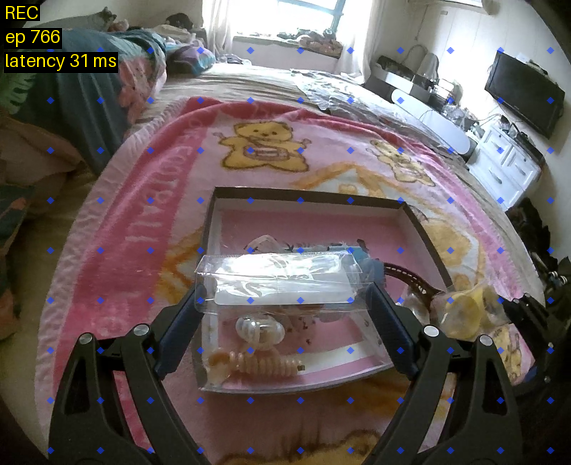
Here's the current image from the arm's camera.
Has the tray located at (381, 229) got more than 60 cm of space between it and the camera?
no
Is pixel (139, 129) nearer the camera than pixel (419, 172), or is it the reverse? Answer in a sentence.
It looks like pixel (139, 129) is nearer.
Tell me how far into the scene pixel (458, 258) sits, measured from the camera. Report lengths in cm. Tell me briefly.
32.1 cm, roughly.
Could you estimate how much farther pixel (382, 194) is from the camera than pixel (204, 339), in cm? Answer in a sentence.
Pixel (382, 194) is 24.3 cm farther back.
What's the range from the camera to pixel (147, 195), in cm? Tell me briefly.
Roughly 27.7 cm from the viewpoint.
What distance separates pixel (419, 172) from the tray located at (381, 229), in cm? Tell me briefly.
Roughly 33.7 cm in a straight line.
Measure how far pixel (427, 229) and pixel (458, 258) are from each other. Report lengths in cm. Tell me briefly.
Just about 9.0 cm.
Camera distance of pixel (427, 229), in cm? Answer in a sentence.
That's 35.8 cm.
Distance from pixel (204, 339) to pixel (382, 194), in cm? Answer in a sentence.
It's about 39.0 cm.
